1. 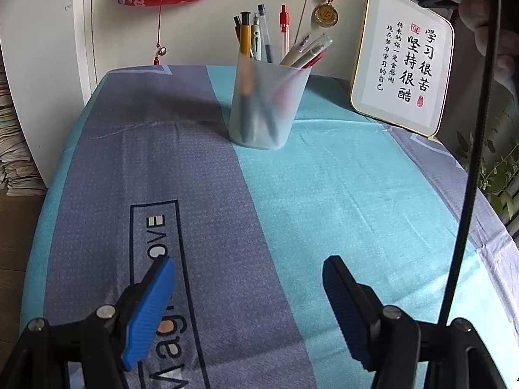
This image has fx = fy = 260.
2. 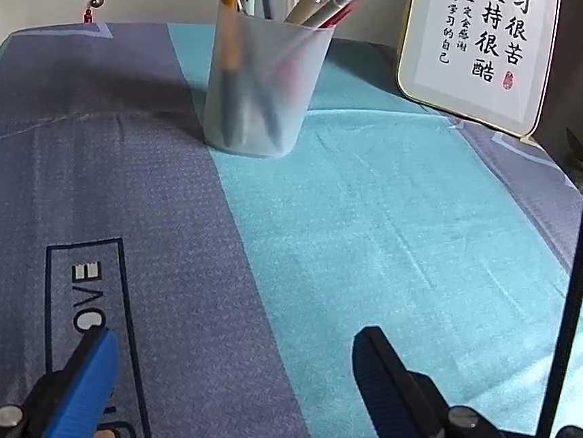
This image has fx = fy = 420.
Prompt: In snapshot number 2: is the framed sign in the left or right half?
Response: right

